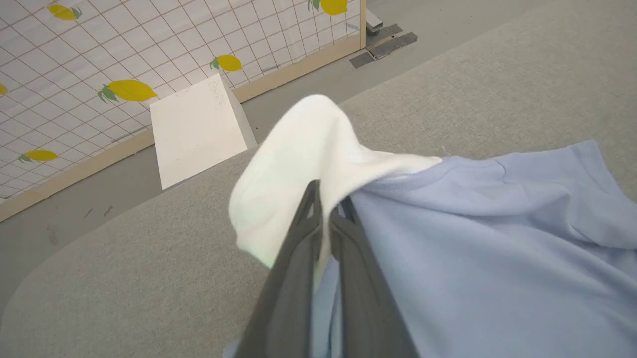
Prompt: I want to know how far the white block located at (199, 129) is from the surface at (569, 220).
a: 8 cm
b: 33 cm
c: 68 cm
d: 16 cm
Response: c

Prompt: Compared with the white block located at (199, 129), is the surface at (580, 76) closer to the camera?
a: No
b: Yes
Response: b

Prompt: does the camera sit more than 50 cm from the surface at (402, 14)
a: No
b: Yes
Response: b

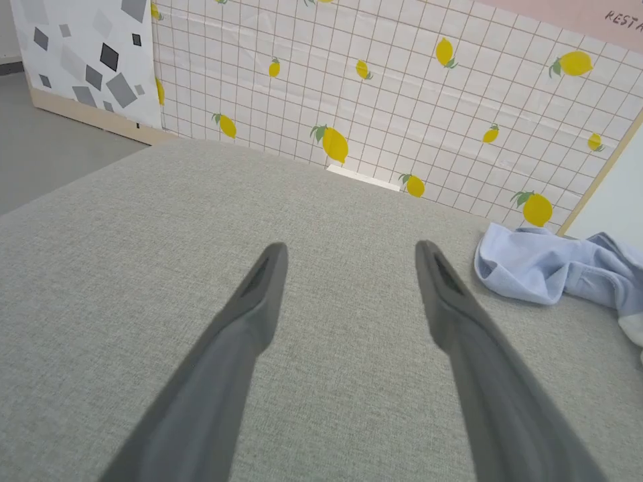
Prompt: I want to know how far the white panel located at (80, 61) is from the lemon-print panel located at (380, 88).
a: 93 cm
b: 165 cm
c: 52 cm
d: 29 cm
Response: a

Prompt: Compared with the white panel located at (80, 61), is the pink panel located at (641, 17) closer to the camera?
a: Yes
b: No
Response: a

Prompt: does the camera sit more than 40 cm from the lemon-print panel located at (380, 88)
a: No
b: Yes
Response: b

